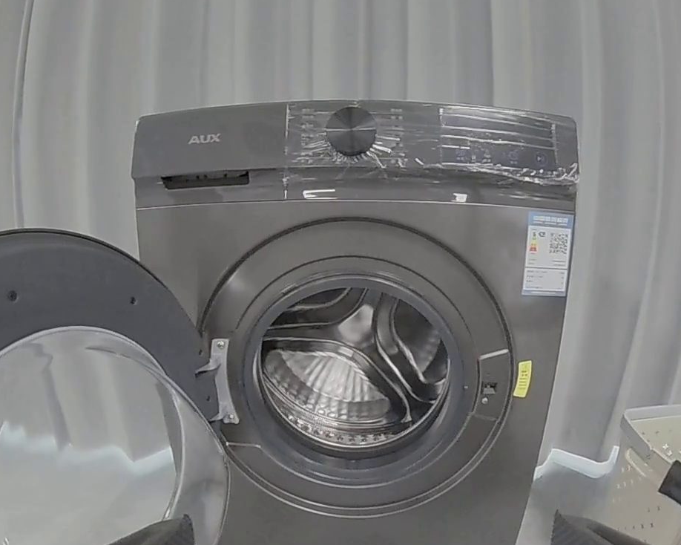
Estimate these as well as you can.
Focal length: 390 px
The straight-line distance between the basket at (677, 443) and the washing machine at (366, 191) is 87.7 centimetres.
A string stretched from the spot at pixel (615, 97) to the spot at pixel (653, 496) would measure 94.5 centimetres.
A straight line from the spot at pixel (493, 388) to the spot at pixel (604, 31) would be 97.1 centimetres long.
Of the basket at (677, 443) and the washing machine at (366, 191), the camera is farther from the basket.
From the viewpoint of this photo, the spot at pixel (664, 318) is 88.2 centimetres away.
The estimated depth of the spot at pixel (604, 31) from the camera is 79.3 centimetres.
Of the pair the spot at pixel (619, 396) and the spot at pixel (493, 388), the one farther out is the spot at pixel (619, 396).
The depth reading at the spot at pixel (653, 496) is 46.6 centimetres.
